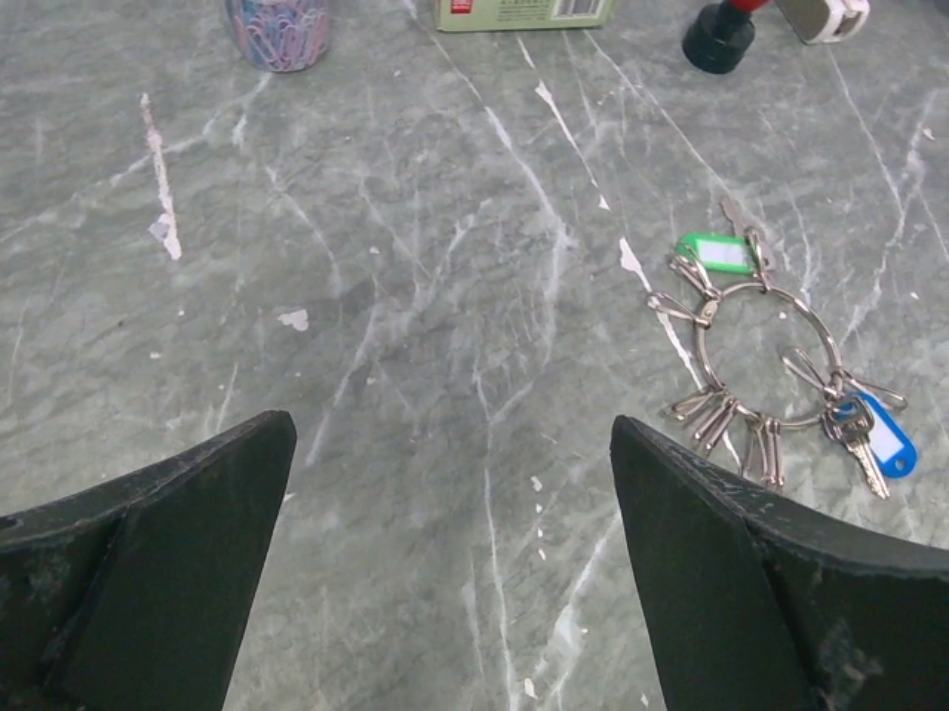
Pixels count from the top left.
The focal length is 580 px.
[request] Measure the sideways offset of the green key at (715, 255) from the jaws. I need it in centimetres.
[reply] Right 13 centimetres.
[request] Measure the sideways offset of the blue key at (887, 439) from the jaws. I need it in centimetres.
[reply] Right 21 centimetres.
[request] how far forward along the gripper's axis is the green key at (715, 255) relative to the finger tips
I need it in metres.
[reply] 0.17 metres.
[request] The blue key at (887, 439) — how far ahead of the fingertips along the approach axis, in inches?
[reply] 3 inches.
